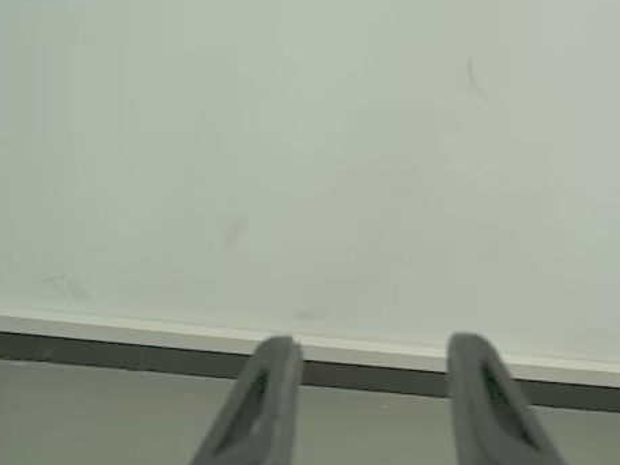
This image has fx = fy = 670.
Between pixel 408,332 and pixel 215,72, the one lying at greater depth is pixel 408,332.
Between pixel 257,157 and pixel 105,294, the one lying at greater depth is pixel 105,294.
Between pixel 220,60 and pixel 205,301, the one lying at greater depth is pixel 205,301.
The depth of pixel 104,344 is 76.1 cm.
